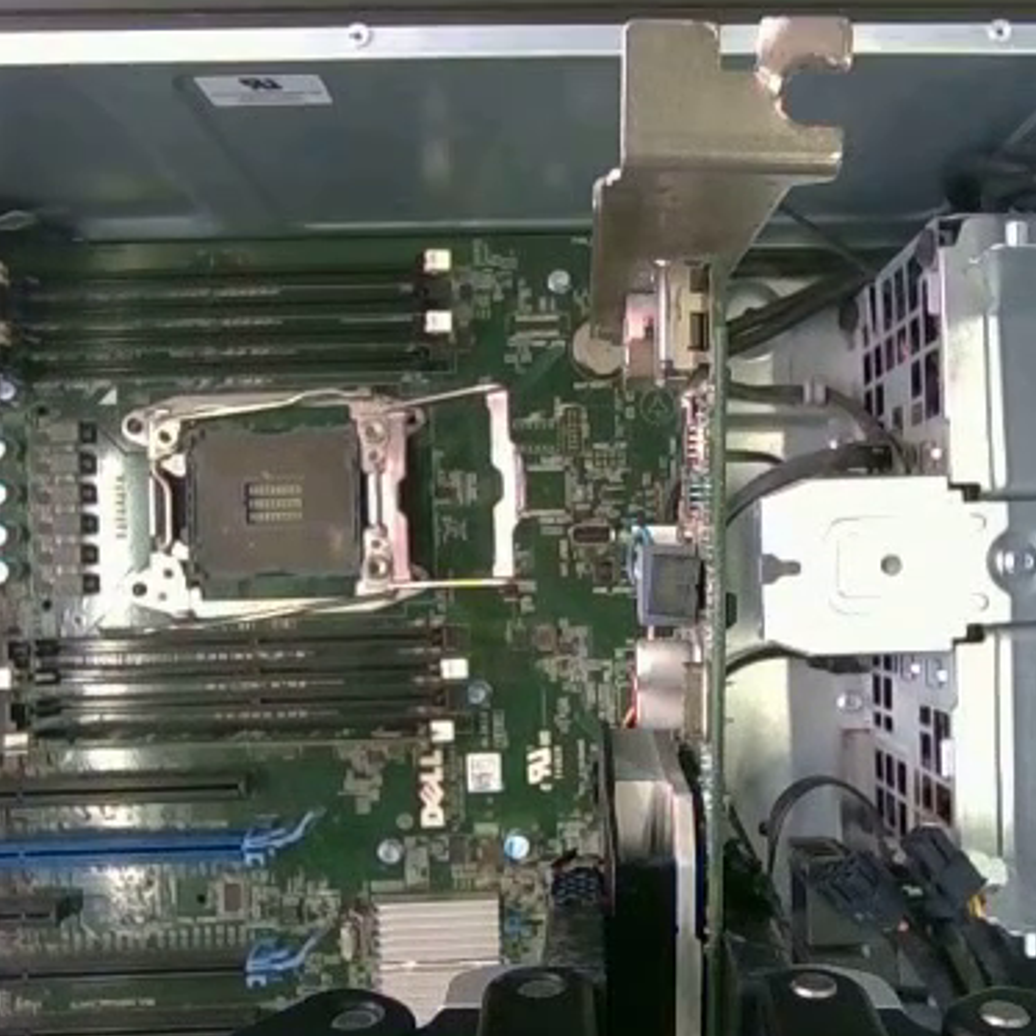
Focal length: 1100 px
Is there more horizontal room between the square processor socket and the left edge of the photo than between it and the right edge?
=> no
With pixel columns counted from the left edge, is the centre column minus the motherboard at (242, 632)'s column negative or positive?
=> positive
